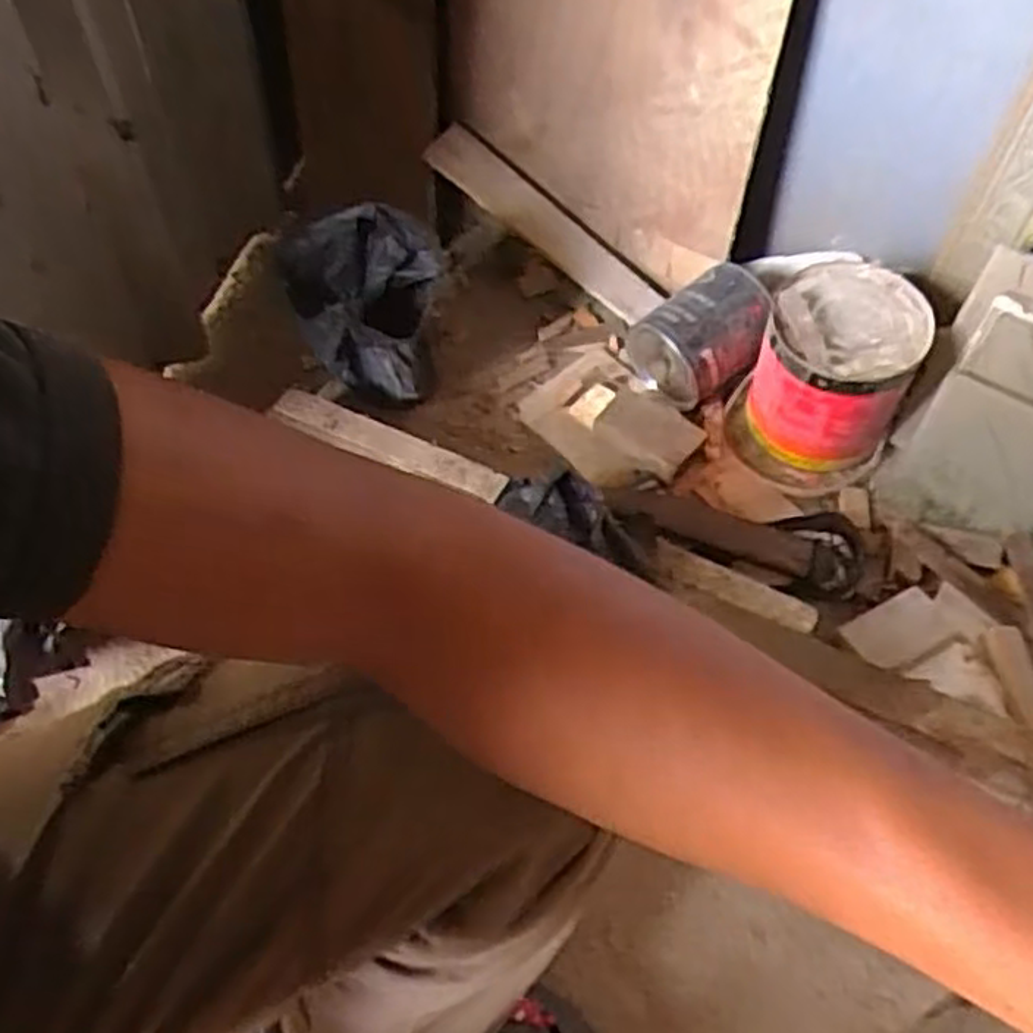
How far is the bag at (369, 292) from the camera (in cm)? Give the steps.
Edges: (368, 202), (368, 401)
Real size ≈ 19.0 cm
Apparent size = 401 − 202 = 199 px
Focal length ≈ 960 px
Distance from the camera = focal length × real size ÷ apparent size = 960 × 19.0 ÷ 199 = 91.7 cm
